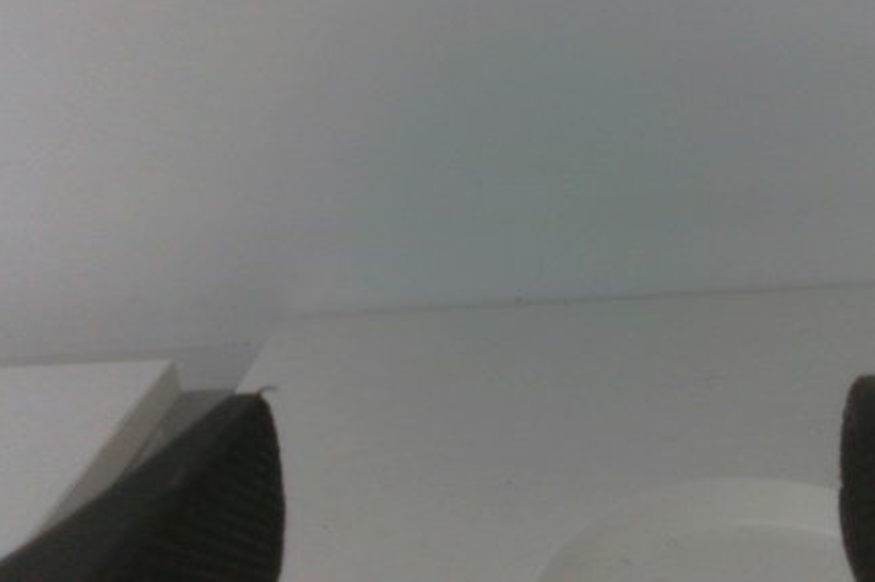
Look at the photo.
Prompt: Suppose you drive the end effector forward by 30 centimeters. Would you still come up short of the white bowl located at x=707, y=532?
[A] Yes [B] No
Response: B

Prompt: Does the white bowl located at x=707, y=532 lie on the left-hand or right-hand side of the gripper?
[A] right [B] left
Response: A

